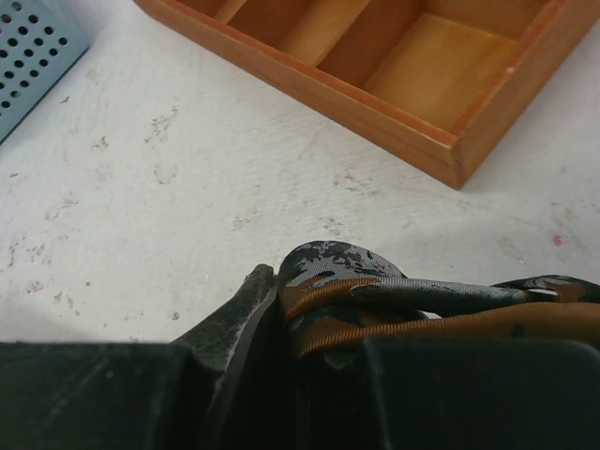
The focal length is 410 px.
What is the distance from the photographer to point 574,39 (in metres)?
0.204

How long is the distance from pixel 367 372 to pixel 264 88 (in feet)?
0.938

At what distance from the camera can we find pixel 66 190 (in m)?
0.358

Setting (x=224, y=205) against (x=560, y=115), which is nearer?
(x=560, y=115)

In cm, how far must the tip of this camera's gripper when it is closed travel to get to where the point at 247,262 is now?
10.9

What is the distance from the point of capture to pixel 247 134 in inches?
11.37

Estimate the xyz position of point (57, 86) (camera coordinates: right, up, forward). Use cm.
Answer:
(-25.7, 14.7, 42.1)

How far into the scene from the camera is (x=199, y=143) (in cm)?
30.6

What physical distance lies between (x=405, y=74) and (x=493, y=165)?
0.257 feet

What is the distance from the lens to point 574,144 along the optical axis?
0.199 metres

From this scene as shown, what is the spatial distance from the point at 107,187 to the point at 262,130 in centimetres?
14.8

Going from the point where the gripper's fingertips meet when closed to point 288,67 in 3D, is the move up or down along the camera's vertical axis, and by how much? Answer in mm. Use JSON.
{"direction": "up", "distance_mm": 106}

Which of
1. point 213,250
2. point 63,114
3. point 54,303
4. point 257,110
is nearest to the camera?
point 213,250

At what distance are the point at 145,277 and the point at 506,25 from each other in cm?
27.2

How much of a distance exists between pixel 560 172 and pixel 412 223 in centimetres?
7.3

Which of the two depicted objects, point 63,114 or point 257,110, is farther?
point 63,114

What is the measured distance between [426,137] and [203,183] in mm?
167

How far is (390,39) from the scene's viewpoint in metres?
0.247

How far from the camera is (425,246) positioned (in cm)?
21.3

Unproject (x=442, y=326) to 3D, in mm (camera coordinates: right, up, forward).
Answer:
(27, -20, 79)

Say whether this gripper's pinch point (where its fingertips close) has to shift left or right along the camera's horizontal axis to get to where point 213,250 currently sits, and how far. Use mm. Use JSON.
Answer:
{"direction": "left", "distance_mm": 51}

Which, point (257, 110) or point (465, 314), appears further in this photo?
point (257, 110)

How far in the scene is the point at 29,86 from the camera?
40.6 cm

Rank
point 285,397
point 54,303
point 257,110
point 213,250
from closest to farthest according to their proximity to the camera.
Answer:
point 285,397 → point 213,250 → point 257,110 → point 54,303

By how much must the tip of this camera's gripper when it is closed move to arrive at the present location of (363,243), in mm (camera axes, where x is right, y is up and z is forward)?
(42, 8, 78)

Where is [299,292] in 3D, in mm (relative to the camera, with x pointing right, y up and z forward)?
(0, -16, 97)

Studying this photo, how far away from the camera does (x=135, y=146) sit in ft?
1.103
